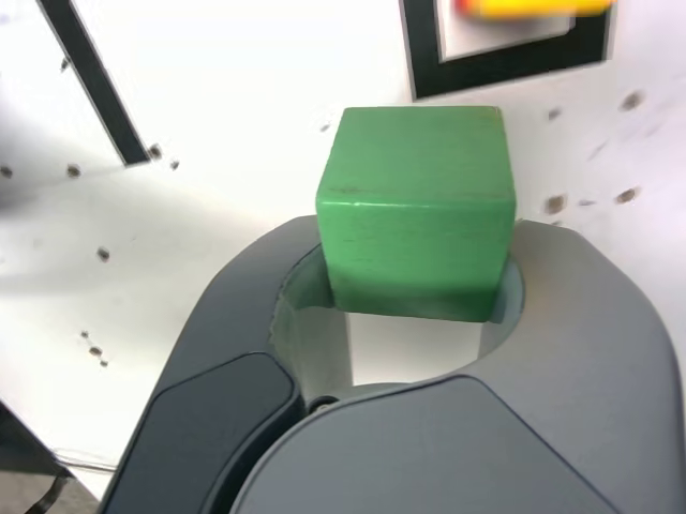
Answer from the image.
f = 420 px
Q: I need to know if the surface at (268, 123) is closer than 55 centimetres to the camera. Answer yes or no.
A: Yes
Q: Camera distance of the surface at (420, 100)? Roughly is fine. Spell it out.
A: Twenty-three centimetres
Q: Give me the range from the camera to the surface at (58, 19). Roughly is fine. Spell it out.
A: Twenty-three centimetres
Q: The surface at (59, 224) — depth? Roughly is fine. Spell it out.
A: Thirty-one centimetres
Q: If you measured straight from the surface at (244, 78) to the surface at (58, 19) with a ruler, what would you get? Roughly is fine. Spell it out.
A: Eleven centimetres
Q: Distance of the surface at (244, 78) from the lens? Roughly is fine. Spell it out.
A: Twenty-three centimetres
